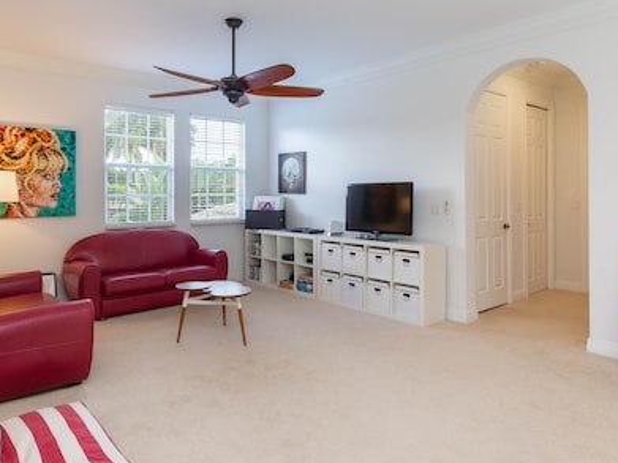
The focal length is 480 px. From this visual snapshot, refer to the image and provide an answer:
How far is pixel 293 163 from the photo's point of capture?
6453 millimetres

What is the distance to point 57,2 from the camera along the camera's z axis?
3339 mm

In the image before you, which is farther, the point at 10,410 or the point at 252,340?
the point at 252,340

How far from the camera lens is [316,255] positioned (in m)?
5.61

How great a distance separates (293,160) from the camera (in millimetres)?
6446

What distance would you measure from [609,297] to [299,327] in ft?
8.13

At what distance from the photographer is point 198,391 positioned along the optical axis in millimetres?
3067

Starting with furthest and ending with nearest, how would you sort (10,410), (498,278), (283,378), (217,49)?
(498,278)
(217,49)
(283,378)
(10,410)

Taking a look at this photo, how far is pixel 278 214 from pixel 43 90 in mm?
3119

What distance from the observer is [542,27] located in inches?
155

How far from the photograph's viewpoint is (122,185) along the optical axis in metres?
5.49

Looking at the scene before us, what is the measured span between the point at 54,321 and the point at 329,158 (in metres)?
3.86

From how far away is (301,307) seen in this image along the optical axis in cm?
523

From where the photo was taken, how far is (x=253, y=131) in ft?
21.9

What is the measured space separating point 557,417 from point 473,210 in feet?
7.61

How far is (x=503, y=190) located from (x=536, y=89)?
1.54m

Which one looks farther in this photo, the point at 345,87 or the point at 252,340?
the point at 345,87

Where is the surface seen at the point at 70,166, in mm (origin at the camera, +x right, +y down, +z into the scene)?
(-2602, -709, 4989)

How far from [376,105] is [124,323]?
353 cm

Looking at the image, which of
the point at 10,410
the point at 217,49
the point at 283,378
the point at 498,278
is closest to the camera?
the point at 10,410

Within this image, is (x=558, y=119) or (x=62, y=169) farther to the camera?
(x=558, y=119)

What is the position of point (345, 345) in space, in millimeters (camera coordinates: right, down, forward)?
(286, 921, 4028)

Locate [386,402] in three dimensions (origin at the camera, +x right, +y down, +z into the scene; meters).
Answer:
(0.45, 1.01, 2.98)
